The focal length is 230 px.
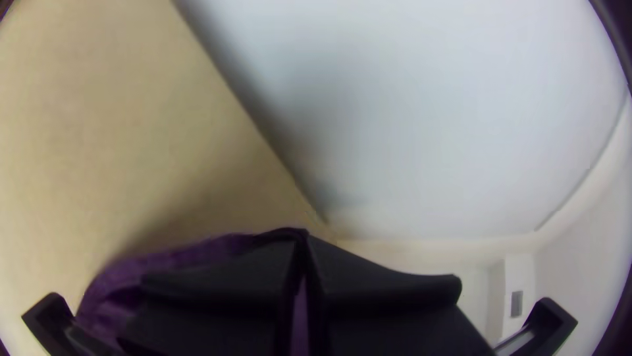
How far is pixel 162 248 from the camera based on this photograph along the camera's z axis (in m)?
0.20

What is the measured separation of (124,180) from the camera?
167 mm

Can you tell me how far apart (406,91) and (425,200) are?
1.679 ft

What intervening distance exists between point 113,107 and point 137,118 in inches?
1.22

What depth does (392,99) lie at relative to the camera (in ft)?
1.46

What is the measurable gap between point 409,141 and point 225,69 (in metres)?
0.49

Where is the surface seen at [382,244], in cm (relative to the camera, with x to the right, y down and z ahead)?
(49.3, 37.1, 126.7)

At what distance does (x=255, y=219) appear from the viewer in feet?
1.21

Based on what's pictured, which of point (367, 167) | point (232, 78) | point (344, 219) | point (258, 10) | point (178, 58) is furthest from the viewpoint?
point (344, 219)

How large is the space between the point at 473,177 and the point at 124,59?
0.87 metres

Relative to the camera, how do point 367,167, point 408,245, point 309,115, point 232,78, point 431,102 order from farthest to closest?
point 408,245 > point 367,167 > point 309,115 > point 232,78 > point 431,102

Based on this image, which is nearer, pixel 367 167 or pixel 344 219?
pixel 367 167

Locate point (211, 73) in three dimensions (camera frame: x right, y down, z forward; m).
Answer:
(-0.120, -0.148, 0.268)

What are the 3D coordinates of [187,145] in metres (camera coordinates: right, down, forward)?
(-0.132, -0.043, 0.240)

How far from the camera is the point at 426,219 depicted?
0.90m

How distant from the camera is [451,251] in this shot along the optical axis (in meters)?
1.23

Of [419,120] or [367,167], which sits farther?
[367,167]

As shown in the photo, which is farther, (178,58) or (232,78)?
(232,78)

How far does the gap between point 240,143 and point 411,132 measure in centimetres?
41.3

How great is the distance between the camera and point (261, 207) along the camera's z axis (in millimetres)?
383

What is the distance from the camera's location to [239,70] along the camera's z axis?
0.45 metres

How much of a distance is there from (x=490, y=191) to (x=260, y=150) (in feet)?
2.67

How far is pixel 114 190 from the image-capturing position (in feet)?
0.51
